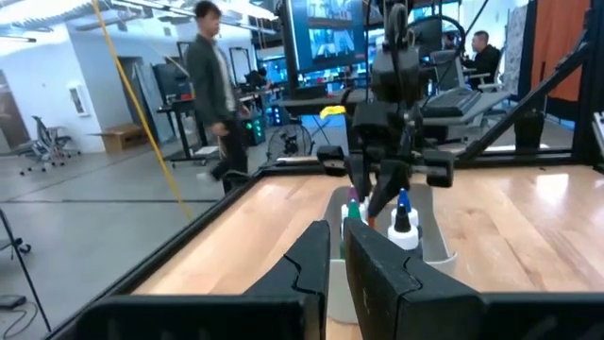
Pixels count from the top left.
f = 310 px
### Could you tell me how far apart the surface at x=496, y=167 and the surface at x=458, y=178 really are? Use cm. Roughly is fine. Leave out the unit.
11

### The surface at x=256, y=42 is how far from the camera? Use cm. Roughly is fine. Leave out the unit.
527

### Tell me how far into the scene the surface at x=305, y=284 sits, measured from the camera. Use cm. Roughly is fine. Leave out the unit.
6

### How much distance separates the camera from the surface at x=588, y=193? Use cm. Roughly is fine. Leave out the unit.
51

